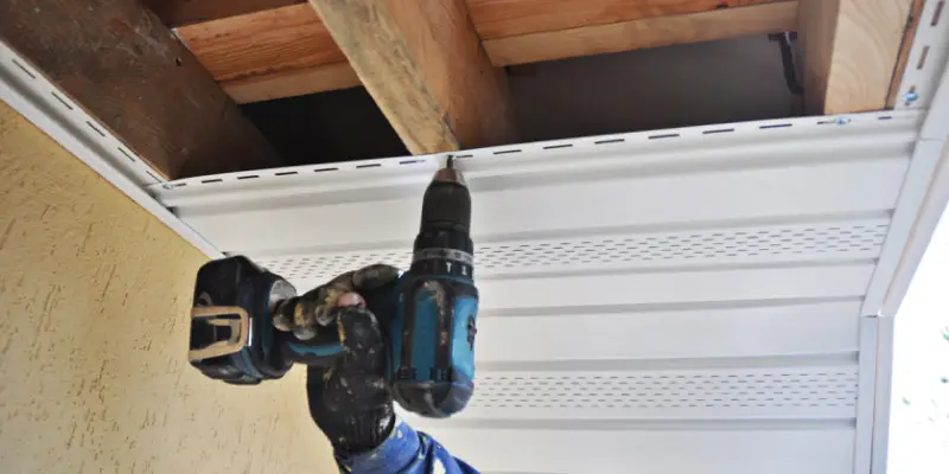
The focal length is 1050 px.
(1) Find the depth of the cordless power drill at (409,331).
A: 1.179 meters
B: 0.822 meters
C: 1.690 meters
Solution: B: 0.822 meters
(2) Let me know the depth of the work glove at (358,364).
A: 0.837 meters
B: 0.469 meters
C: 0.148 meters
D: 0.263 meters
Solution: A: 0.837 meters
